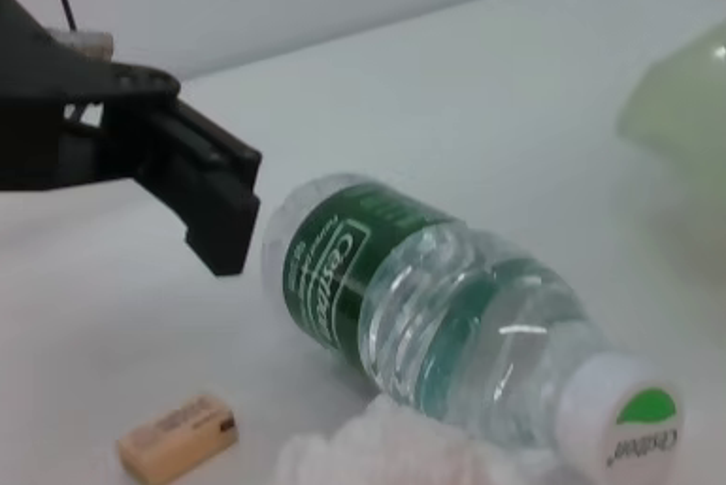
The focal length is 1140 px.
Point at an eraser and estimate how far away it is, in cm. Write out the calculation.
Pixel: (189, 434)
Endpoints: (165, 415), (192, 466)
Span in pixels = √((192 - 165)² + (466 - 415)²) = 58 px
True span ≈ 1.9 cm
Depth = focal length × true span / span in pixels = 1140 × 1.9 / 58 = 37.3 cm
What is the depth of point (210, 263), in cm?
30.4
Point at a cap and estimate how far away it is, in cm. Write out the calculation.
Pixel: (621, 408)
Endpoints: (598, 483), (641, 356)
Span in pixels = √((641 - 598)² + (483 - 356)²) = 134 px
True span ≈ 3.4 cm
Depth = focal length × true span / span in pixels = 1140 × 3.4 / 134 = 28.9 cm
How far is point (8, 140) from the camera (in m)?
0.294
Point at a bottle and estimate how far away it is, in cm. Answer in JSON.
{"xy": [457, 323], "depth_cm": 32.8}
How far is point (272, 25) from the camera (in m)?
0.841
